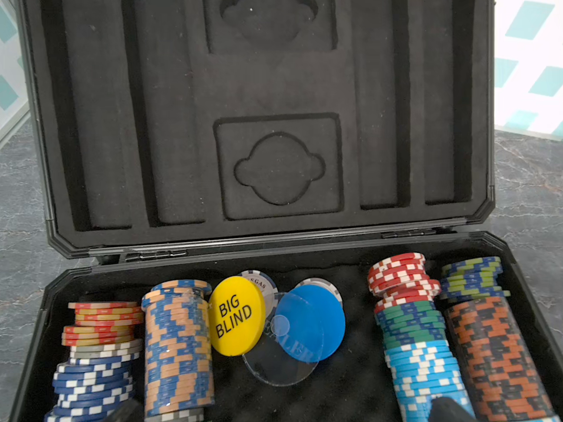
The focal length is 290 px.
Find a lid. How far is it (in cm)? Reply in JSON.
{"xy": [230, 122], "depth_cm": 20.9}
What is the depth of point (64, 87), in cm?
20.4
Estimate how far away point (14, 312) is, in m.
0.234
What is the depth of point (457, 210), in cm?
22.5
